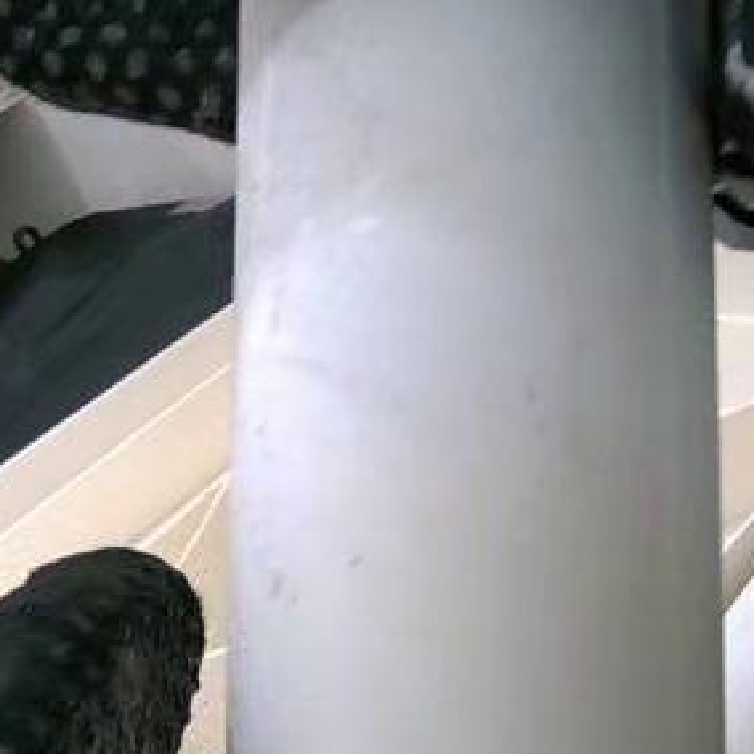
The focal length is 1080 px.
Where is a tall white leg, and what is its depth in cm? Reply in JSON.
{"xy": [479, 720], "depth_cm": 7.1}
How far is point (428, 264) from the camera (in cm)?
7.2
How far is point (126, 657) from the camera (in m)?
0.083
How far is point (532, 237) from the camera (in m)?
0.072
